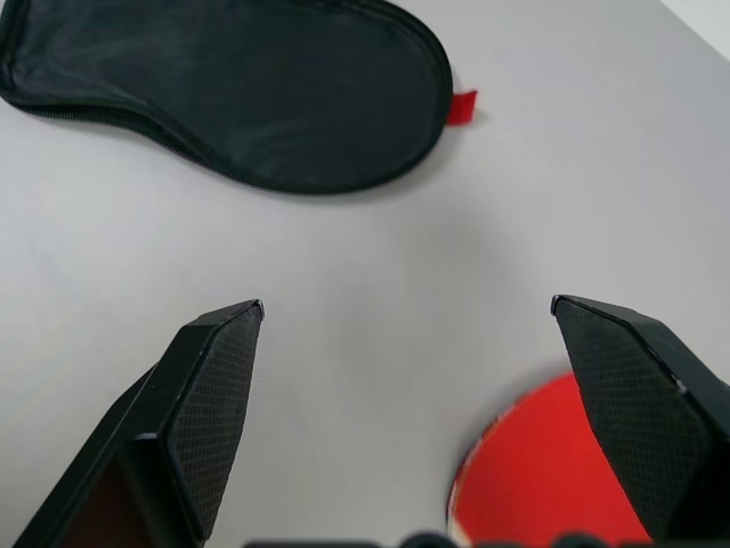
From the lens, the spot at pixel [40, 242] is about 219 mm away.
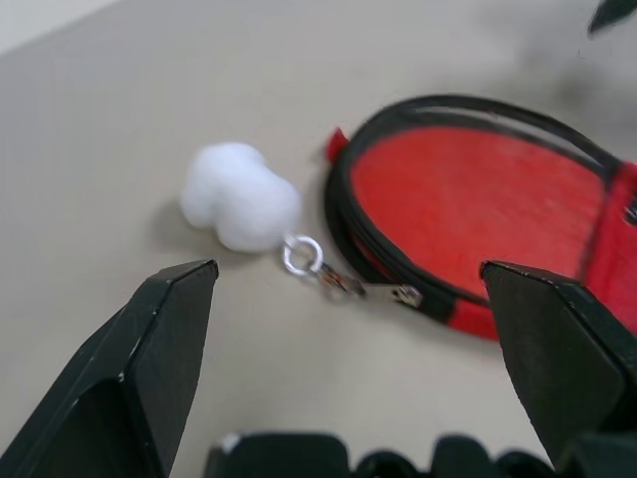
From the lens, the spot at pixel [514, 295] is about 89 mm away.
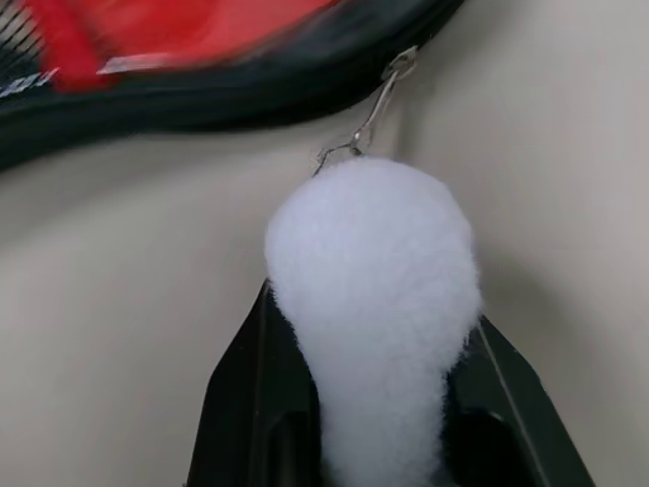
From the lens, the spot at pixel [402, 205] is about 69 mm away.
